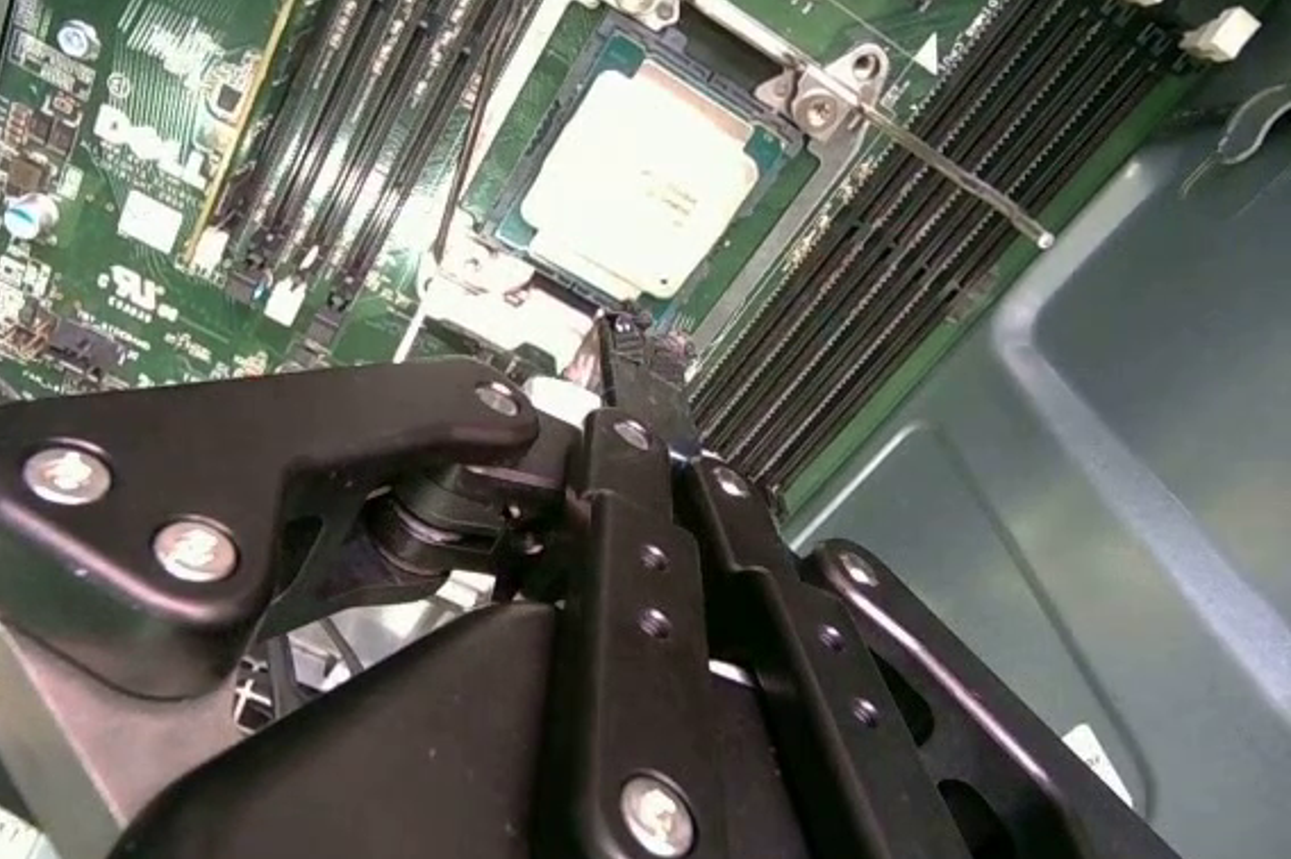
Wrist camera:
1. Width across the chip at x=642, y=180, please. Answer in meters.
about 0.043 meters
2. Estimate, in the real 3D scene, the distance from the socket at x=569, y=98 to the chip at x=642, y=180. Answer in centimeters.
about 2.3 centimeters
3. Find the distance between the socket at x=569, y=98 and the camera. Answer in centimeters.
about 19.3 centimeters
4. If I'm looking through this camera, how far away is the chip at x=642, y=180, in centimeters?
about 19.8 centimeters
